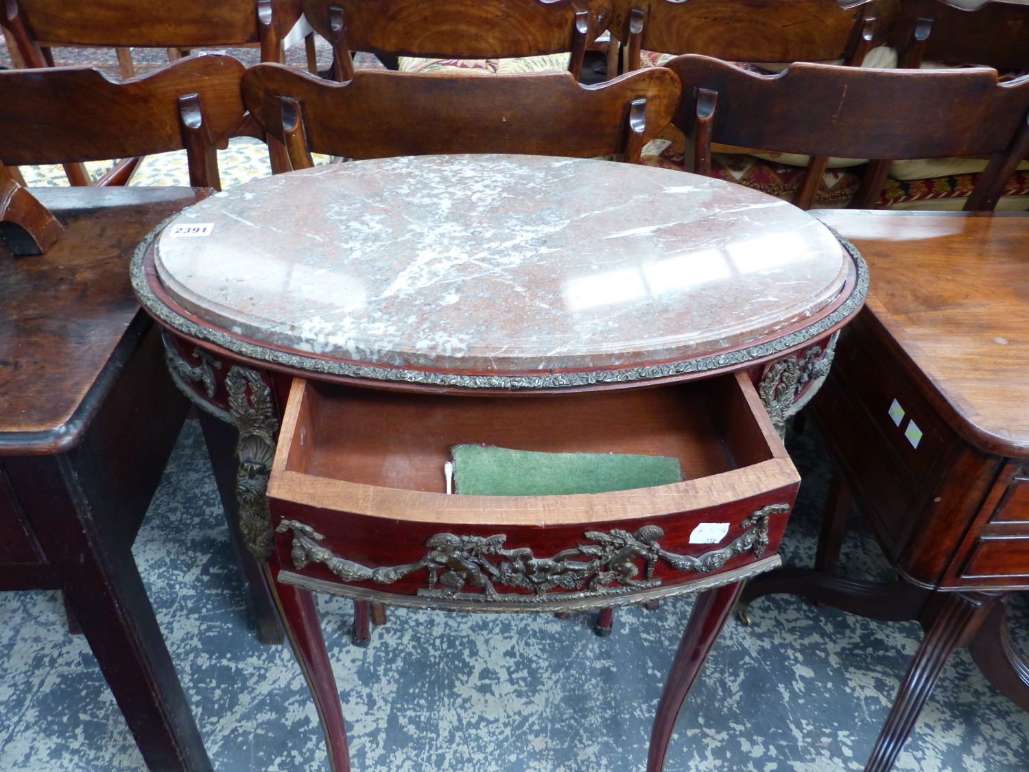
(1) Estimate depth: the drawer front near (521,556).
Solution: I'd estimate 0.615 m.
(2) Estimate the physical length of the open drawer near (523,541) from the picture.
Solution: I'd say 0.364 m.
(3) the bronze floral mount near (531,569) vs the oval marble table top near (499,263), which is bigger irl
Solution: Probably the oval marble table top.
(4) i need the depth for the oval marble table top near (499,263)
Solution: The camera is 0.734 m from the oval marble table top near (499,263).
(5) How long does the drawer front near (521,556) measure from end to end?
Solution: It measures roughly 0.336 m.
